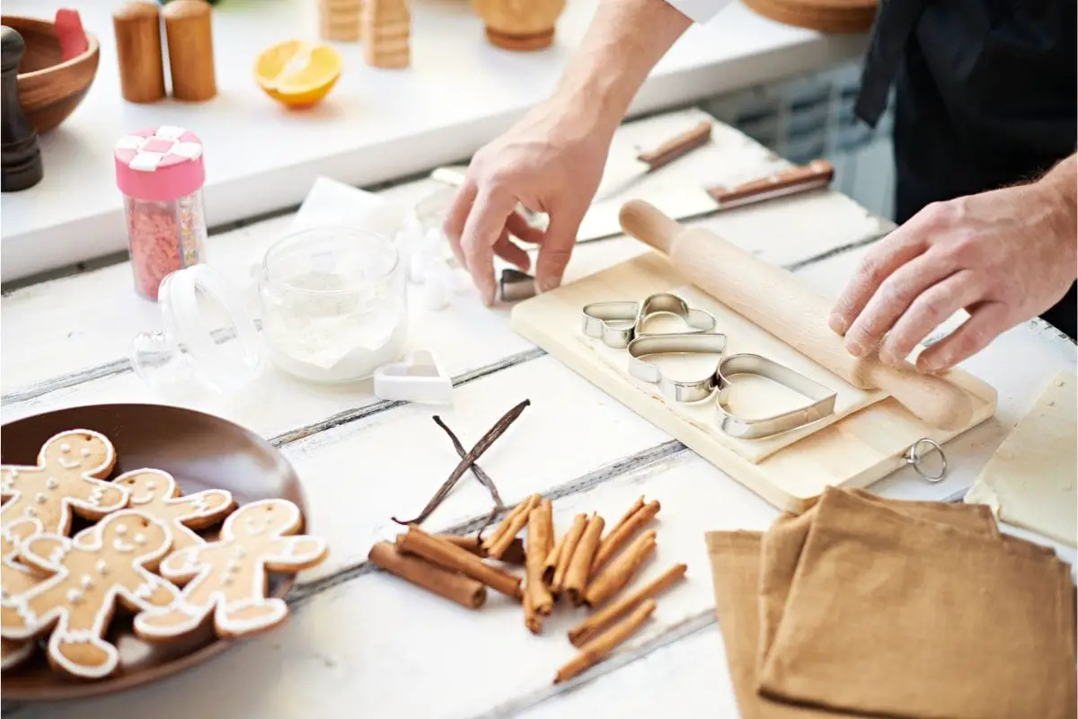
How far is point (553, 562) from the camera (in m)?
0.916
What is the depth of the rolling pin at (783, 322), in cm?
117.4
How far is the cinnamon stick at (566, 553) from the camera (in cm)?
92.9
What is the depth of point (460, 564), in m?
0.915
